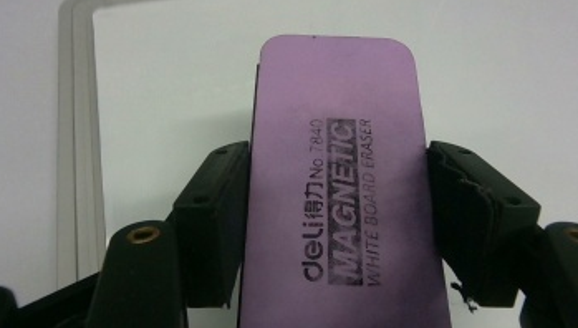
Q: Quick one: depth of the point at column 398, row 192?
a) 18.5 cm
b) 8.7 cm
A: b)
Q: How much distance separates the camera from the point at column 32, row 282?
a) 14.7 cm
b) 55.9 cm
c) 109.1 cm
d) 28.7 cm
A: a)
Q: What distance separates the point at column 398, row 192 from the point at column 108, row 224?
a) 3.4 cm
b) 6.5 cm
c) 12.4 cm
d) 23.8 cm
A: c)
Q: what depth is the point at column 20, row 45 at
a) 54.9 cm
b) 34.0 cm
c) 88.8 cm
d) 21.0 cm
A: d)
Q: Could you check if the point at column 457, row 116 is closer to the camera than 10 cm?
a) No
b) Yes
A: a)
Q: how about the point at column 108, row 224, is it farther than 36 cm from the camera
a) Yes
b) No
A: b)
